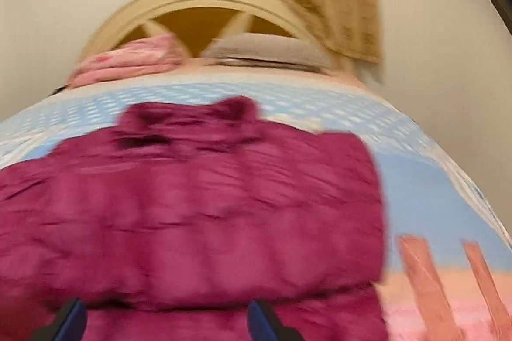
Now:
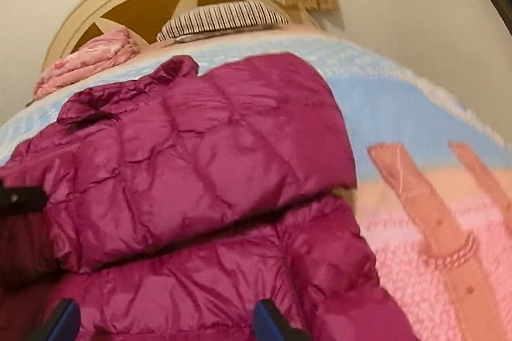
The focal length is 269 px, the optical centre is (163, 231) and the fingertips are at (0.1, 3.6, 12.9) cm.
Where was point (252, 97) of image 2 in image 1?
[319, 182]
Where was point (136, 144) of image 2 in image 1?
[209, 195]
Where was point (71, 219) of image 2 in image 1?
[134, 252]
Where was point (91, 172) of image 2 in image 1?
[159, 210]
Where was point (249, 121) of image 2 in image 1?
[315, 208]
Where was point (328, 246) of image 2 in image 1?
[358, 323]
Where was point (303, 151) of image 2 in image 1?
[352, 247]
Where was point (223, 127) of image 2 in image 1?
[293, 207]
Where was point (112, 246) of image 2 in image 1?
[179, 294]
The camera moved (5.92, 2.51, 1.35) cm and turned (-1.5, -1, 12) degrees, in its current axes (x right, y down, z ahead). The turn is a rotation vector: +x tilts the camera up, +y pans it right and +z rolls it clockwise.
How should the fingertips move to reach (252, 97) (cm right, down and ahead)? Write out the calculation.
Same point in image 1: (319, 182)
Lens distortion: too large to triangulate
Depth ≈ 17.1 cm
Right of the camera ≈ 6.5 cm
Down from the camera ≈ -9.7 cm
From the fingertips = (right, down, depth) − fingertips = (6.5, -9.7, 17.1) − (0.1, 3.6, 12.9) = (6.4, -13.3, 4.2) cm
Is that point where the fingertips would close? no
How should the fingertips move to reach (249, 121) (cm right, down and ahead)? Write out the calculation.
Same point in image 1: (315, 208)
Lens distortion: too large to triangulate
Depth ≈ 16.1 cm
Right of the camera ≈ 5.7 cm
Down from the camera ≈ -7.3 cm
From the fingertips = (right, down, depth) − fingertips = (5.7, -7.3, 16.1) − (0.1, 3.6, 12.9) = (5.6, -10.9, 3.2) cm
Is that point where the fingertips would close? no
